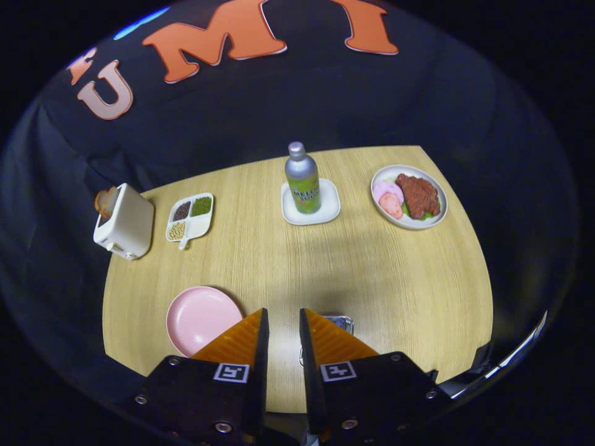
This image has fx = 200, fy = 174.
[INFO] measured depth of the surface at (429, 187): 40.9 centimetres
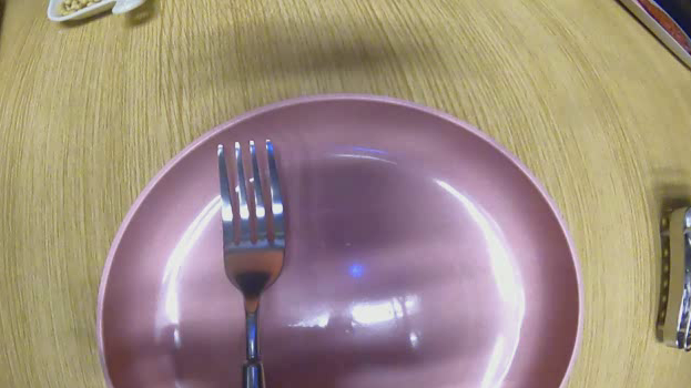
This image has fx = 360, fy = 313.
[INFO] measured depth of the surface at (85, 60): 18.1 centimetres
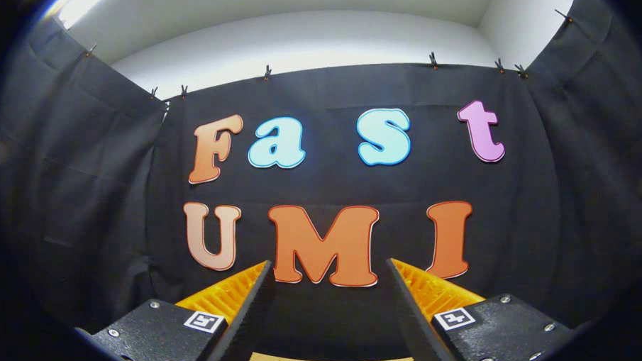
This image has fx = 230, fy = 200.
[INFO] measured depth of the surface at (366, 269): 65.5 centimetres
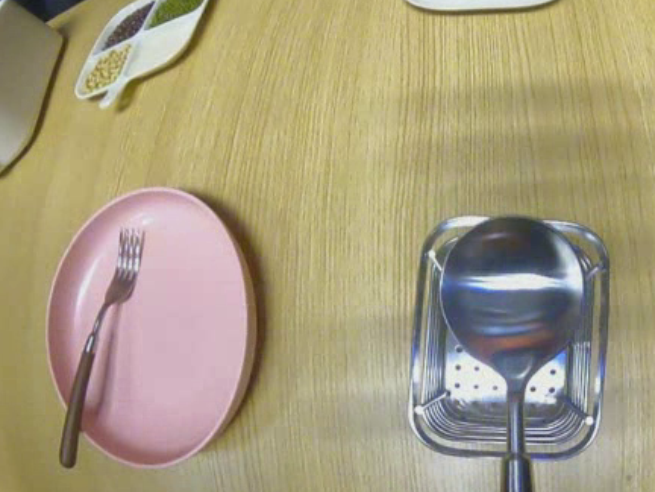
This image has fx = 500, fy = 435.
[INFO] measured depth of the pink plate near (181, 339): 33.6 centimetres
